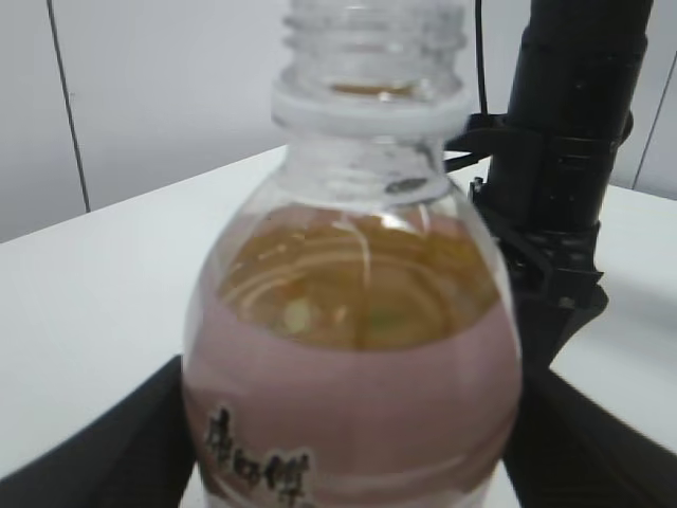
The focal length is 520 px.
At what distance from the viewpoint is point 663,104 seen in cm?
47.9

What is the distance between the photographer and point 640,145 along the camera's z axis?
0.506 meters

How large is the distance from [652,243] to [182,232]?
356mm

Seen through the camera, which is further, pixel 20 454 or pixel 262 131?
pixel 262 131

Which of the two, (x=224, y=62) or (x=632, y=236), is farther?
(x=224, y=62)

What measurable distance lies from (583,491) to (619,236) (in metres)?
0.379

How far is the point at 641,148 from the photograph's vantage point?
50.5cm

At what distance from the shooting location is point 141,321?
0.965ft

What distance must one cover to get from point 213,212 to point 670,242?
0.358 meters

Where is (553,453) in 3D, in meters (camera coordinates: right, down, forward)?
(0.038, 0.038, 0.092)

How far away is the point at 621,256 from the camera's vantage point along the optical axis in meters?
0.384

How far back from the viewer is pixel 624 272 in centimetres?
36.6

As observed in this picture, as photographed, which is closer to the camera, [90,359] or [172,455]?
[172,455]

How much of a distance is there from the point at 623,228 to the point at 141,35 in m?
0.449

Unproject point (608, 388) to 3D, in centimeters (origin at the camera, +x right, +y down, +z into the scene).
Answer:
(13.7, 7.8, 26.7)

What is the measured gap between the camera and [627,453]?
78 mm

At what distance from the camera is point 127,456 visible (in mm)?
82
